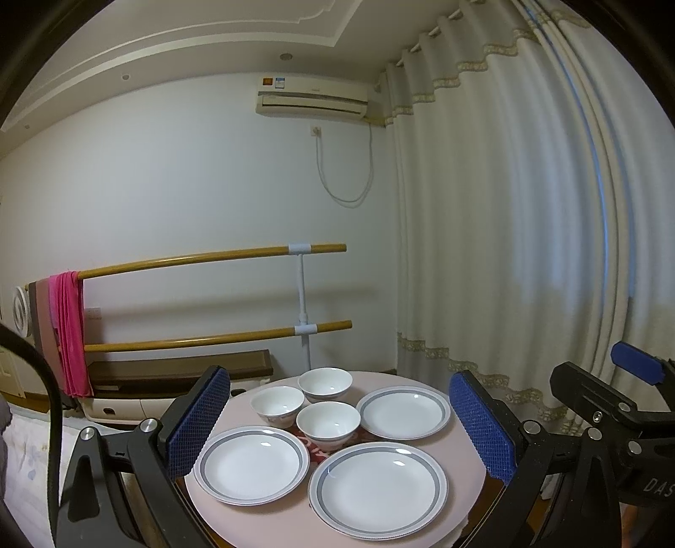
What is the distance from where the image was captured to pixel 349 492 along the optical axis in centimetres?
30.5

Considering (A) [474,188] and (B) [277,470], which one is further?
(A) [474,188]

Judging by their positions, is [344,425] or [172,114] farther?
[172,114]

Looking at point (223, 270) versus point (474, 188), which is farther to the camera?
point (223, 270)

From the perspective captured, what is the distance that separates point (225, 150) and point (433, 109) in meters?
1.374

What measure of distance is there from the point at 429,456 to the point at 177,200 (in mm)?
1824

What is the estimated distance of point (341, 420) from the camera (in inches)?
18.24

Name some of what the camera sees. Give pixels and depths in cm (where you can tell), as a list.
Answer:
- round pink table (457, 440): 38.8 cm
- wooden double barre (211, 256): 126.0 cm
- bowls (276, 404): 52.6 cm
- pink cloth (68, 333)

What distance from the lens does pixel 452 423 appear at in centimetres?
44.1

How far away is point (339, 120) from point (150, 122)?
145.5cm

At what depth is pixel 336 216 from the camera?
70.66 inches

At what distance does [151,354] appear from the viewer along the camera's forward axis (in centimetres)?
142.3

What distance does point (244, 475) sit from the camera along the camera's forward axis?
1.113 feet

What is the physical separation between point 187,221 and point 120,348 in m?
0.918

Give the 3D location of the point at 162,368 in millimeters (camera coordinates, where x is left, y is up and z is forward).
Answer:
(1116, -470, 1333)

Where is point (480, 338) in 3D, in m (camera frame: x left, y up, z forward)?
(-0.705, -0.222, 1.159)

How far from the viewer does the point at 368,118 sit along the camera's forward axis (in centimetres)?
175.1

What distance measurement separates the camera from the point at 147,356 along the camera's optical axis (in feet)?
4.630
